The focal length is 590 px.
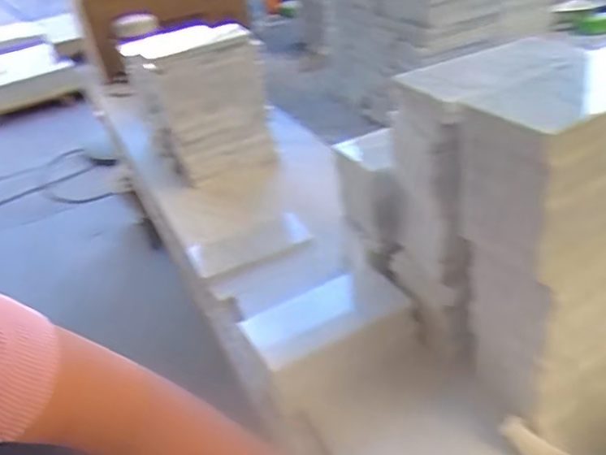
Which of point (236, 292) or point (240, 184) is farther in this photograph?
point (240, 184)

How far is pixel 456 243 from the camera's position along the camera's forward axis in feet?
1.598

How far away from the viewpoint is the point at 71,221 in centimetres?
265.1

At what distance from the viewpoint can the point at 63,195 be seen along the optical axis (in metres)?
2.685

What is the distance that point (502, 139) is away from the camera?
388 millimetres

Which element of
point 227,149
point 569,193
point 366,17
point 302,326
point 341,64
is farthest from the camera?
point 341,64

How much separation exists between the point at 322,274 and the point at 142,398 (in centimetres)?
35.6

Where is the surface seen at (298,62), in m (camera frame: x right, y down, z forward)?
(-0.011, -0.390, 1.387)

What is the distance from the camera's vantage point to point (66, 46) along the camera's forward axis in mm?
1741

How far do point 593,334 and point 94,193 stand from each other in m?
2.464

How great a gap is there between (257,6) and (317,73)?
484 millimetres

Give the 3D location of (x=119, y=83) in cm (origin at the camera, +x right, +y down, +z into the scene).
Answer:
(-42.6, -33.4, 135.6)

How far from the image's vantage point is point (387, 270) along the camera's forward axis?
0.613m

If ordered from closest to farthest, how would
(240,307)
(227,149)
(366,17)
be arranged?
(240,307) < (227,149) < (366,17)

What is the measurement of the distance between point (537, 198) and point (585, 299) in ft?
0.342

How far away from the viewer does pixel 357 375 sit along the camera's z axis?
1.813ft

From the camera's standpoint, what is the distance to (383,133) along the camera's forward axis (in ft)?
2.059

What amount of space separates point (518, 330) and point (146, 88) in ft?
2.391

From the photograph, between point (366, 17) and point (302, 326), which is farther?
point (366, 17)

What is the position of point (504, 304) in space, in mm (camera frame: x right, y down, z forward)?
(157, 60, 457)

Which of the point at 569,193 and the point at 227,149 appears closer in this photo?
the point at 569,193

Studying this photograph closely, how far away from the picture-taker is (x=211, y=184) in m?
0.923

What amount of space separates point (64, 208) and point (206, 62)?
2.054 m
